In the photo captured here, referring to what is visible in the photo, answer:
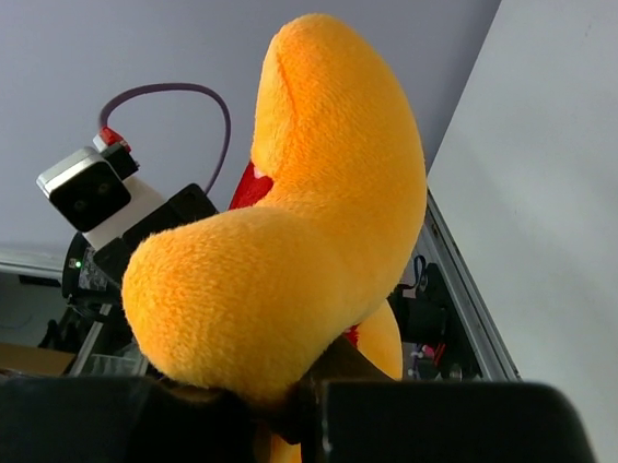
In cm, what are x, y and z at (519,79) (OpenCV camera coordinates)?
(24.8, -18.1, 51.3)

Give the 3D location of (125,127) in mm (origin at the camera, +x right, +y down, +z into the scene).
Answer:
(-309, -175, 723)

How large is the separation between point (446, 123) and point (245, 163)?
0.351 meters

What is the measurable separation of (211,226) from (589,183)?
1.327 ft

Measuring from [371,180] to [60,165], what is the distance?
0.247 metres

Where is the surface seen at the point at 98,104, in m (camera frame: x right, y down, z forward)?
(-0.340, -0.206, 0.696)

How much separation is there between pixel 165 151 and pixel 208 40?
205 mm

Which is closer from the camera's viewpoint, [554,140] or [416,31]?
[554,140]

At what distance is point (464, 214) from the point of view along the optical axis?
0.596 m

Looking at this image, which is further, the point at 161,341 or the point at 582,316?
the point at 582,316

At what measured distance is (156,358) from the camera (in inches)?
2.65

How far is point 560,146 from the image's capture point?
1.391 feet

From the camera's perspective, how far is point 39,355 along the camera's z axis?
2.034 m

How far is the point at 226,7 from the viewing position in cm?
61.5

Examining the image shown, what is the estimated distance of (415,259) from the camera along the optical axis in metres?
0.699

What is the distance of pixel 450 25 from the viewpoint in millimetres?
634

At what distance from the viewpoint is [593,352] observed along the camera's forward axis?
1.131ft

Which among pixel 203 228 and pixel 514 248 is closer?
pixel 203 228

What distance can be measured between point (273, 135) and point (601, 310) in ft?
1.165

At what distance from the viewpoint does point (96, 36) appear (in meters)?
0.634

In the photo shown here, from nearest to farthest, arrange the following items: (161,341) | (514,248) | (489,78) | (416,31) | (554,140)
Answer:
(161,341), (554,140), (514,248), (489,78), (416,31)

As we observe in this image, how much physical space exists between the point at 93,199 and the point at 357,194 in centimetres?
24.0

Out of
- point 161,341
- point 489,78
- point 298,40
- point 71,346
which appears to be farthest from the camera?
point 71,346
